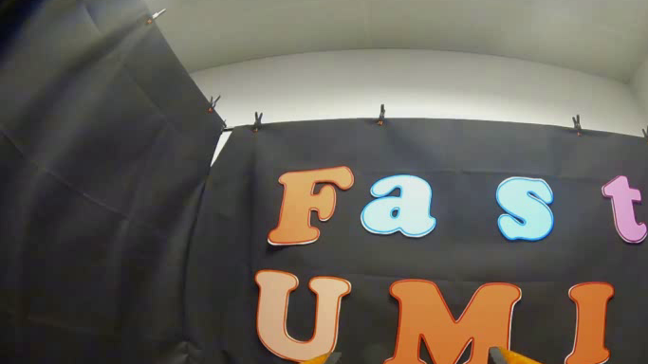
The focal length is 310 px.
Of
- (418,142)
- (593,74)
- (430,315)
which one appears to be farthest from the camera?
(593,74)

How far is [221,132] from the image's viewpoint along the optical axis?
1294mm

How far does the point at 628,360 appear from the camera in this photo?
0.32 meters

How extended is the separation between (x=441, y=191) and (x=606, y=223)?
52.7 centimetres

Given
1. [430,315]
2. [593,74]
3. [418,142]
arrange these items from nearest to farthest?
[430,315] < [418,142] < [593,74]

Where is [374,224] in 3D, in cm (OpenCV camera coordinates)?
(13.9, 13.4, 82.4)

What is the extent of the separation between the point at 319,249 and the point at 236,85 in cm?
243.2

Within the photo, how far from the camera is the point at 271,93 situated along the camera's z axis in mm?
2516

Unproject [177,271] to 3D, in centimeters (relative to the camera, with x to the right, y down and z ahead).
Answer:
(-48.6, 29.3, 84.0)

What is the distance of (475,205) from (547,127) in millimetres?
503

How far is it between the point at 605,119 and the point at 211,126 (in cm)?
264.4

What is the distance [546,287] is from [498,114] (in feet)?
5.46

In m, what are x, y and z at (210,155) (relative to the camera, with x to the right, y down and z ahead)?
(-0.476, -0.129, 1.178)

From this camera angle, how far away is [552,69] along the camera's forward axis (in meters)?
1.97

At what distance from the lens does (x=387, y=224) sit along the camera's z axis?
810 mm

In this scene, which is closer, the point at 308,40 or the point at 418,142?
the point at 418,142

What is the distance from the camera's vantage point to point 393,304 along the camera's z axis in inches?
26.29

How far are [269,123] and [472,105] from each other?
1453 mm

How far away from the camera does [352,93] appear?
2.27m

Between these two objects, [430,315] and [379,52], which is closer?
[430,315]

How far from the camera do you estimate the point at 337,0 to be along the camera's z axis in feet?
7.11

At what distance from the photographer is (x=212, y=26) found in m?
2.49

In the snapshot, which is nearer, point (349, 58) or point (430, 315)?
point (430, 315)
